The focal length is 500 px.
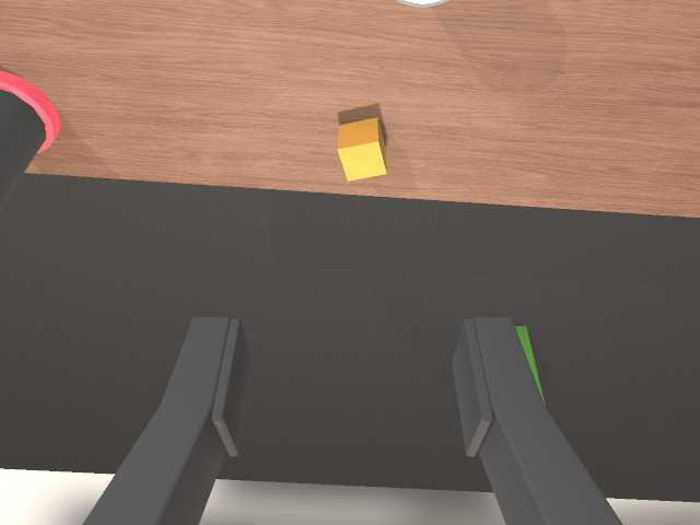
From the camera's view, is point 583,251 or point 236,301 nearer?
point 583,251

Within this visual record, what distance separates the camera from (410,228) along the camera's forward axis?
6.486ft

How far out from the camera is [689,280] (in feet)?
7.133

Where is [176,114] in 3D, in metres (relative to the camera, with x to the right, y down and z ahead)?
(-0.185, -0.158, 0.537)

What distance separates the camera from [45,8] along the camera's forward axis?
1.499 feet

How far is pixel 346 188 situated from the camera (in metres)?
0.610

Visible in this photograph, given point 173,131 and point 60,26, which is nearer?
point 60,26

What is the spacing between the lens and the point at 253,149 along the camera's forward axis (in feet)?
1.868

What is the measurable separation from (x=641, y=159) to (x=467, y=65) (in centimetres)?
23.9

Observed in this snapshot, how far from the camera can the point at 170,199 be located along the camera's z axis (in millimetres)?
1897

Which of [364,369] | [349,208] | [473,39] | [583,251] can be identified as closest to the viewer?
[473,39]

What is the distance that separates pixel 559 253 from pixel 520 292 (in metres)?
0.284

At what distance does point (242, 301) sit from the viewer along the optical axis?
237.7 cm

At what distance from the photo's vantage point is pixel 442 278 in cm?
220.8

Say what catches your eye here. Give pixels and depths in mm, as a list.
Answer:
- cube (362, 149): 513 mm

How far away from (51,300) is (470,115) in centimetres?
246.4

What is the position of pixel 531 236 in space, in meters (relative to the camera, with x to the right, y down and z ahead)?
(0.718, -0.102, 1.996)

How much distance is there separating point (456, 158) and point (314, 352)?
2250mm
